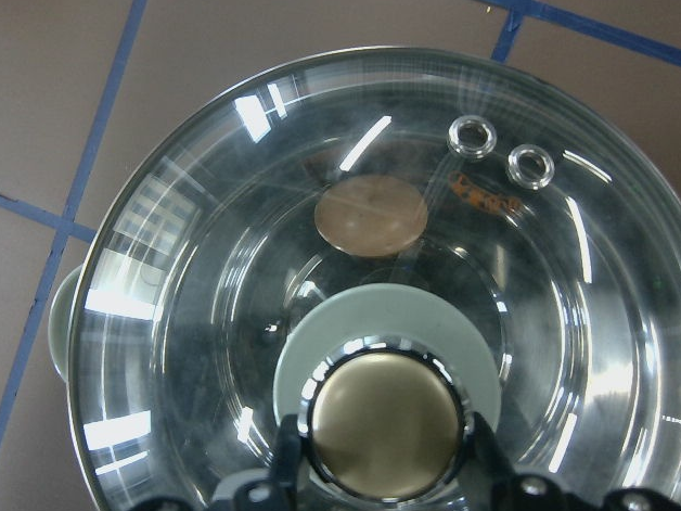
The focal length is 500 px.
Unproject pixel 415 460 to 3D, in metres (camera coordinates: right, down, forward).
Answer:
(0.020, 0.055, 0.136)

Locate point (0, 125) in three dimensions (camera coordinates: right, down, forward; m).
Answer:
(-0.246, -0.094, 0.364)

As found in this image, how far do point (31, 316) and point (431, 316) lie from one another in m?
0.326

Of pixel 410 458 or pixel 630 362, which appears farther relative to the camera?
pixel 630 362

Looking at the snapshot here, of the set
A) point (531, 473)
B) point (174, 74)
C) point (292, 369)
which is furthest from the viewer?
point (174, 74)

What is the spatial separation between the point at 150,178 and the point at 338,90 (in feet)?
0.270

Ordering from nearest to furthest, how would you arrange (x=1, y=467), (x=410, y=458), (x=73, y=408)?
(x=410, y=458) → (x=73, y=408) → (x=1, y=467)

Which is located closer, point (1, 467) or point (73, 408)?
point (73, 408)

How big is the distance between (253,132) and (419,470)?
0.142 m

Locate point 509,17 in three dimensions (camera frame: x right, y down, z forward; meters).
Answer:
(0.107, -0.150, 0.319)

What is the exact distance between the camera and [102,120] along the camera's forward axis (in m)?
0.355

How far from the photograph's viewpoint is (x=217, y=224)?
0.762ft

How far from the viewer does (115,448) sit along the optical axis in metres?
0.202

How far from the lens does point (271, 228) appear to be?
262mm

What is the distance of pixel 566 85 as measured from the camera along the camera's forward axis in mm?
315

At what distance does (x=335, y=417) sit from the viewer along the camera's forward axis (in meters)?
0.139

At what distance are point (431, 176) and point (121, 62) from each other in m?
0.241

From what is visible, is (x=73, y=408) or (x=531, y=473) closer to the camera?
(x=531, y=473)

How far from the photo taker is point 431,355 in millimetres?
141

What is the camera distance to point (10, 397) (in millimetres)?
370

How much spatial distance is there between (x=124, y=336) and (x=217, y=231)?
0.200ft

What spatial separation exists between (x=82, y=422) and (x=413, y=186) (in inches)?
7.09

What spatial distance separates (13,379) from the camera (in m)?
0.369
